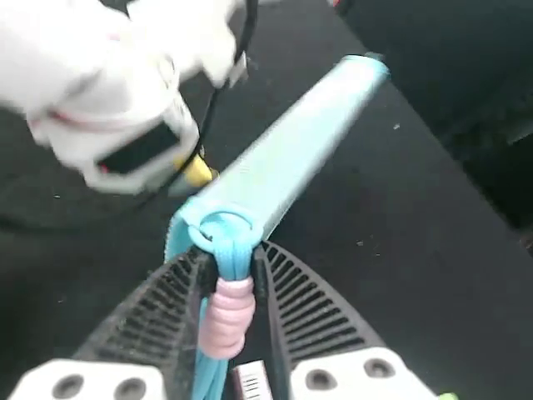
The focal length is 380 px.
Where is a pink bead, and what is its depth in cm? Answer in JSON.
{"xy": [226, 308], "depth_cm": 12.1}
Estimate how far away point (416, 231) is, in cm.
37.1
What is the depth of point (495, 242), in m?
0.403
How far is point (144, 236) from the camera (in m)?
0.270
